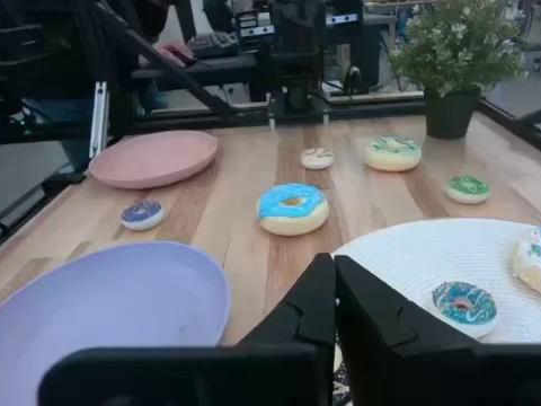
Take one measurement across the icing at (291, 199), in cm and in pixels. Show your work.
Physical span ~ 7.2 cm
Opposite edges: (259, 201), (322, 199)
Span in the image = sqrt((322 - 259)**2 + (201 - 199)**2) = 63 px
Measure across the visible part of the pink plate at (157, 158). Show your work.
Physical span ~ 19.3 cm
Opposite edges: (89, 170), (216, 150)
Span in the image = sqrt((216 - 89)**2 + (170 - 150)**2) = 129 px
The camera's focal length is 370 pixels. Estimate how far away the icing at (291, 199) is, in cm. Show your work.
Distance from the camera = focal length * physical span / span in the image = 370 * 7.2 / 63 = 42.3 cm
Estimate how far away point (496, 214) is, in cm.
41.3
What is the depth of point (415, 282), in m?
0.329
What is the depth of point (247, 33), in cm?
54.5
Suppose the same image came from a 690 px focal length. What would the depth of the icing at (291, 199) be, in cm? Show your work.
Distance from the camera = focal length * physical span / span in the image = 690 * 7.2 / 63 = 78.9 cm
